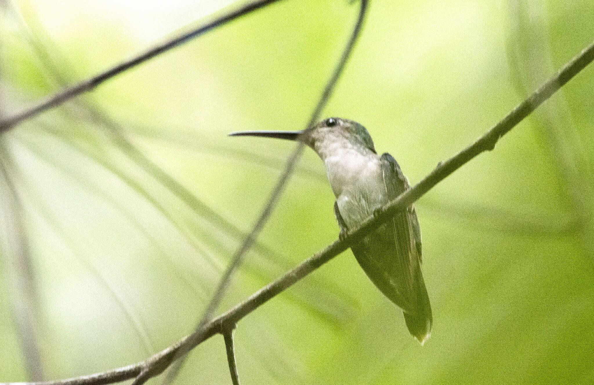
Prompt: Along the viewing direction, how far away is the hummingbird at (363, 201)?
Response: It's 29.9 cm away.

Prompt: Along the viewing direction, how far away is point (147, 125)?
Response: It's 32.0 cm away.

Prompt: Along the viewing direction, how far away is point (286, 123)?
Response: It's 30.8 cm away.

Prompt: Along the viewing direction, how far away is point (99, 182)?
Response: It's 31.9 cm away.

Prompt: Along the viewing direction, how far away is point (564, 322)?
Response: It's 22.7 cm away.

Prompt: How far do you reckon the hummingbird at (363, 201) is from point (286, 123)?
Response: Straight line: 4.2 cm.

